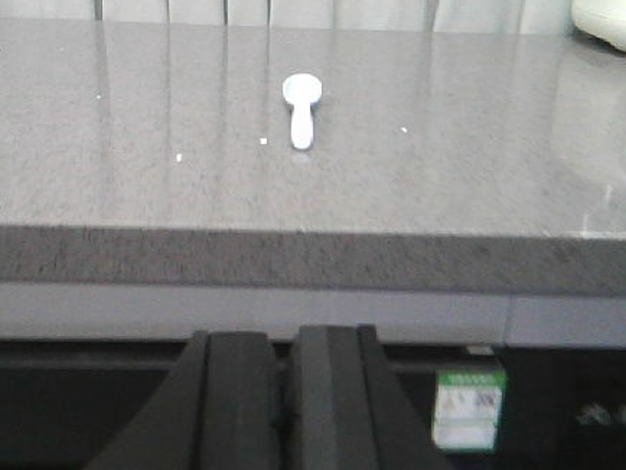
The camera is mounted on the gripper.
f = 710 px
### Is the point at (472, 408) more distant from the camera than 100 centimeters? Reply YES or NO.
NO.

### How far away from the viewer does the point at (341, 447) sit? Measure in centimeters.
9 centimeters.

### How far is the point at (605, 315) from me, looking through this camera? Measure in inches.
19 inches.

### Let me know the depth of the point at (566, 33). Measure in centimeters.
102 centimeters.

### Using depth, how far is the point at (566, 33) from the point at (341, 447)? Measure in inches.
41 inches.

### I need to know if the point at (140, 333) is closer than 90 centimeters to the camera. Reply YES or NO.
YES.

